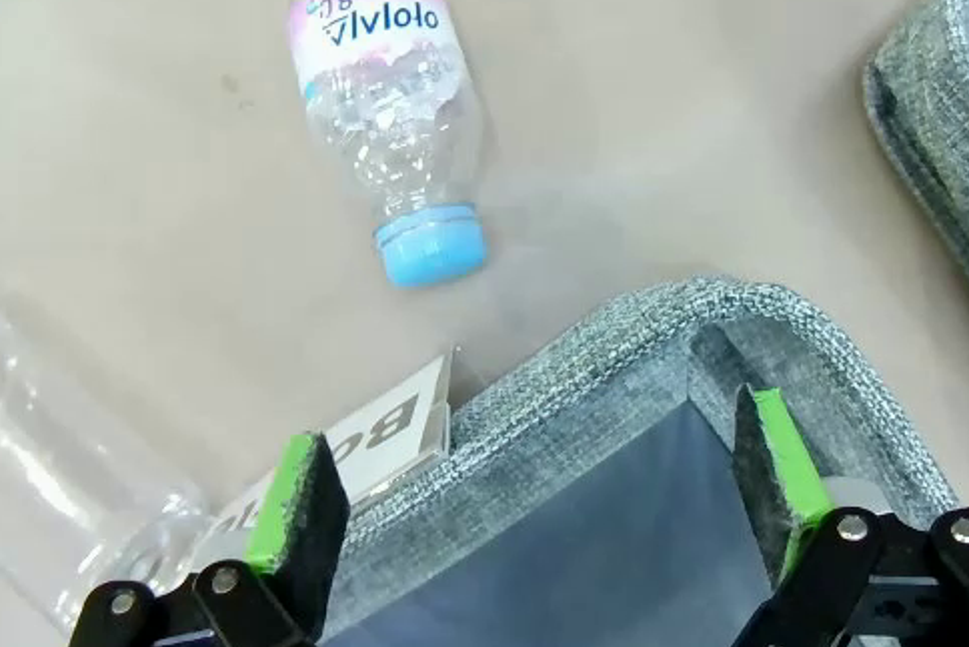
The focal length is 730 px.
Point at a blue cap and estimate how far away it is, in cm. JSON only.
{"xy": [433, 249], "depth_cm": 21.9}
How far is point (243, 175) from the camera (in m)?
0.271
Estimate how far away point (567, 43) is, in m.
0.255
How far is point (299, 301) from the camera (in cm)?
26.2
